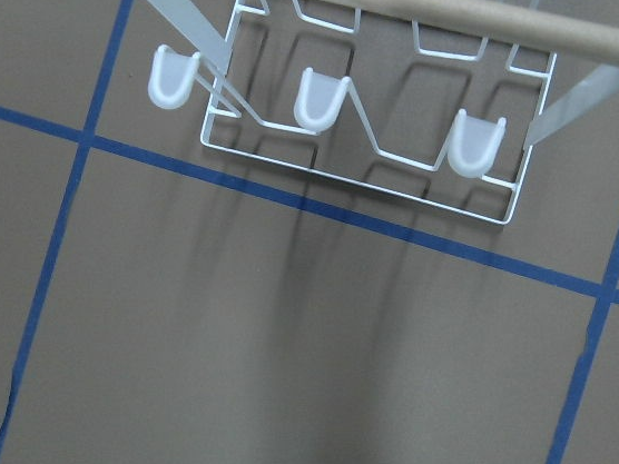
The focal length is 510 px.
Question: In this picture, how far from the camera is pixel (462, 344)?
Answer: 36.2 cm.

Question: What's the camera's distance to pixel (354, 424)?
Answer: 37.5 cm.

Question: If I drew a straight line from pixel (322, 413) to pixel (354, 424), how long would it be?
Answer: 2.4 cm.

